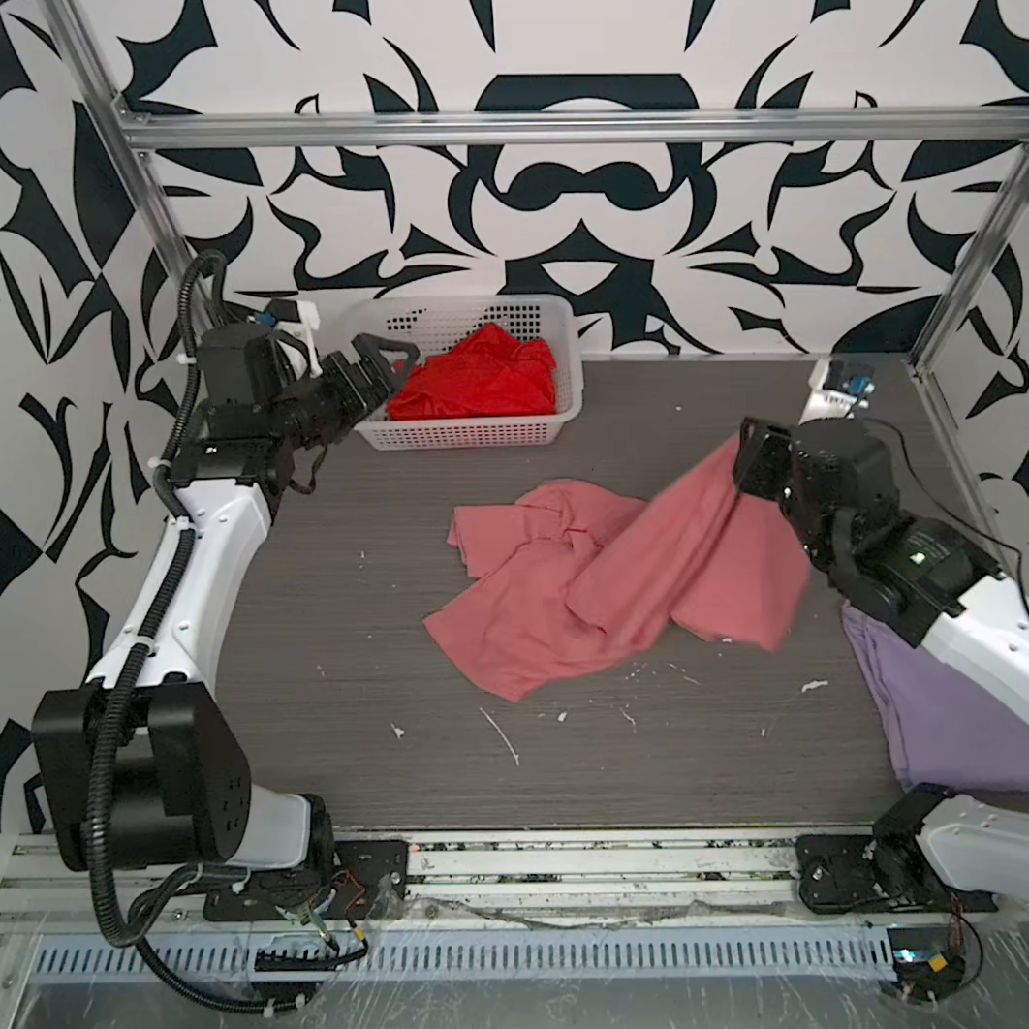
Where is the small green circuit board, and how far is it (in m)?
(926, 958), 0.716 m
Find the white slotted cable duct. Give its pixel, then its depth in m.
(730, 949), 0.715 m
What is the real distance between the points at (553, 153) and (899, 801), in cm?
85.7
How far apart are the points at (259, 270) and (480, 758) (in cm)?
78.8
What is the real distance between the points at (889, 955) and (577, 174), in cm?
97.5
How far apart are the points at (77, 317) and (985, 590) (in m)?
0.99
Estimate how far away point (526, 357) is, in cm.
116.9
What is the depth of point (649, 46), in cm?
89.3
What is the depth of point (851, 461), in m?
0.52
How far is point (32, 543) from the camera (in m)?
0.82
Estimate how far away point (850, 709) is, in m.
0.87
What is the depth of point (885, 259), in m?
1.14
